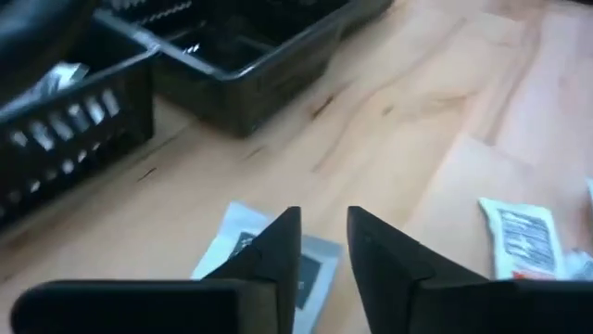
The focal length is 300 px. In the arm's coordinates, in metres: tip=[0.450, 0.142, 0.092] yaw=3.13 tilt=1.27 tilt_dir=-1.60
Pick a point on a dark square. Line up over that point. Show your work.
Dark square: pixel (310, 269)
Where the gripper would land: (318, 267)
Offset right in the image ~ -0.003 m
Offset up in the image ~ -0.001 m
Image right, in the arm's axes = (cos(yaw), sin(yaw)) = (cos(3.13), sin(3.13)) = (-1.000, 0.012)
Image up, in the arm's axes = (-sin(yaw), cos(yaw)) = (-0.012, -1.000)
Move = offset right * image right + offset up * image up = -0.003 * (-1.000, 0.012) + (-0.001) * (-0.012, -1.000) = (0.003, 0.001) m
New position = tip + move = (0.450, 0.142) + (0.003, 0.001) = (0.453, 0.143) m
Distance to move = sqrt(0.003**2 + 0.001**2) = 0.003 m
Lined up before the move (within 0.02 m)? 0.003 < 0.02, so yes
